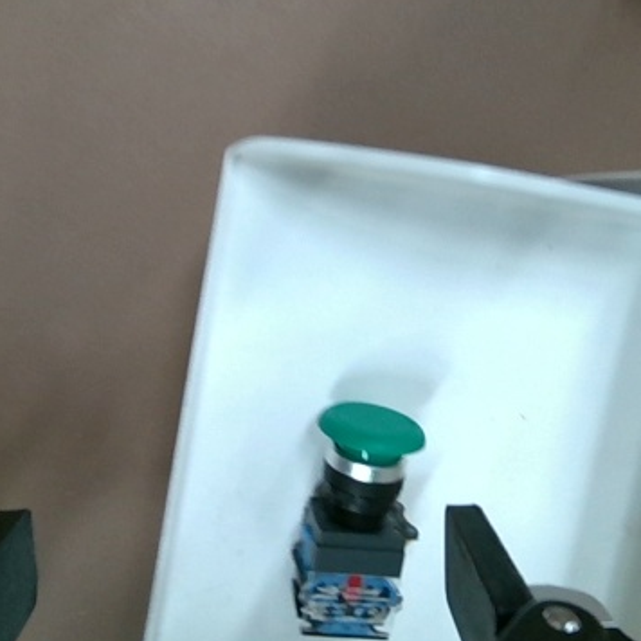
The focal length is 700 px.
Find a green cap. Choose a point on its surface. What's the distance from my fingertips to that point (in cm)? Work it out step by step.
Where the fingertips would meet: pixel (239, 519), depth ≈ 16.4 cm
Green cap: pixel (375, 434), depth ≈ 24.4 cm
Ahead = object depth - fingertip depth = 24.4 - 16.4 = 8.0 cm
Right of the fingertips ≈ 4.2 cm
Down from the fingertips ≈ -0.1 cm
Distance = sqrt(ahead^2 + right^2 + down^2) = sqrt(8.0^2 + 4.2^2 + (-0.1)^2) = 9.0 cm
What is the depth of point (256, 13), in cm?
32.5
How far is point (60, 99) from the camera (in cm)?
31.8
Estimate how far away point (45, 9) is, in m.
0.312
